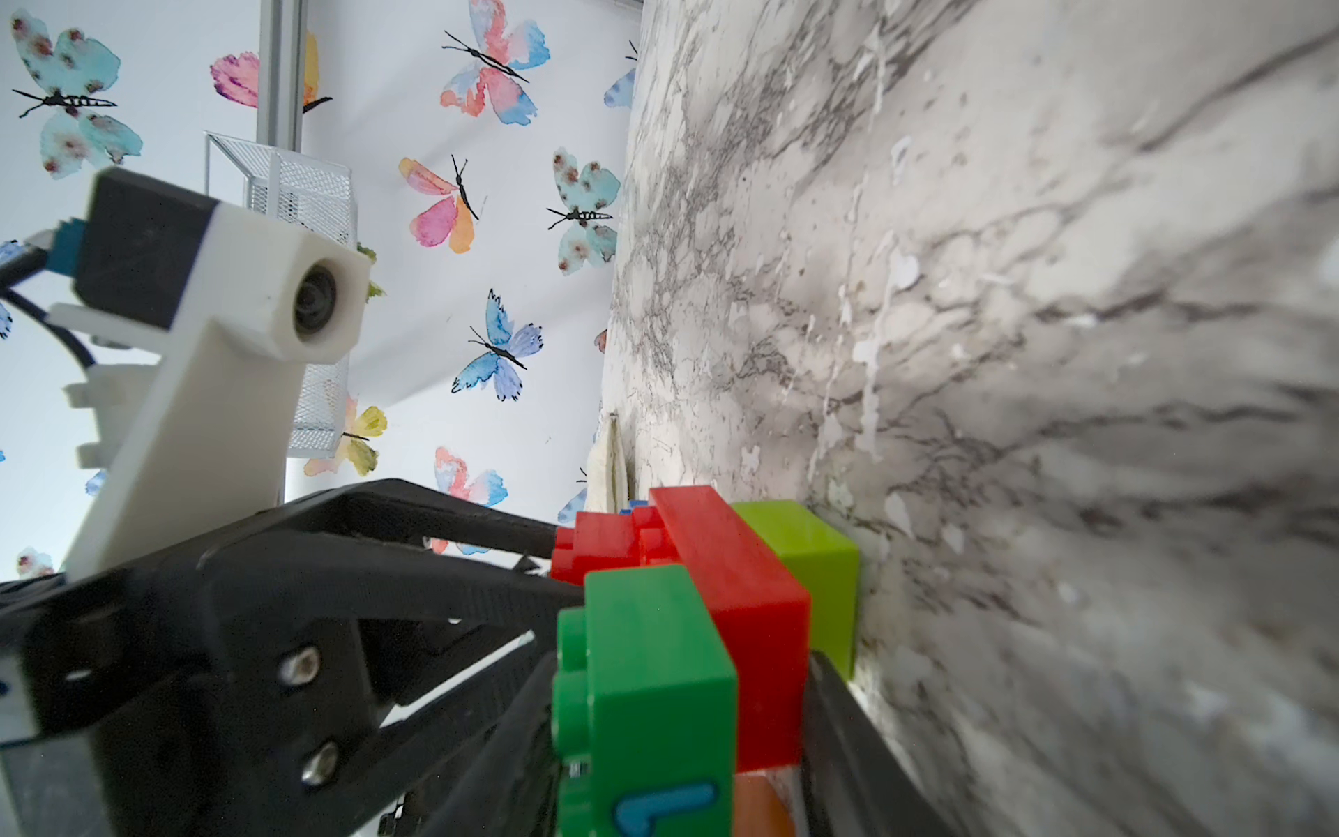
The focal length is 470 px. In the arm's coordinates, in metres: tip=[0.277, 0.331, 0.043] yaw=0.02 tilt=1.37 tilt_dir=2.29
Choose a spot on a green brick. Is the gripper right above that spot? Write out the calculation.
Green brick: at (644, 684)
Where the gripper would land: (845, 678)
Error right in the image ~ 0.036 m (measured parallel to the ground, though from here the point appears left of the landing spot)
Error up in the image ~ 0.003 m
Image right, in the arm's axes = (cos(yaw), sin(yaw)) = (cos(0.02), sin(0.02)) = (1.000, 0.020)
Image up, in the arm's axes = (-sin(yaw), cos(yaw)) = (-0.020, 1.000)
Move = error right * image right + error up * image up = 0.036 * (1.000, 0.020) + 0.003 * (-0.020, 1.000) = (0.036, 0.004) m
New position = tip + move = (0.277, 0.331) + (0.036, 0.004) = (0.313, 0.335) m
Distance to move = sqrt(0.036**2 + 0.004**2) = 0.036 m
Lined up (within 0.02 m)? 0.036 >= 0.02, so no
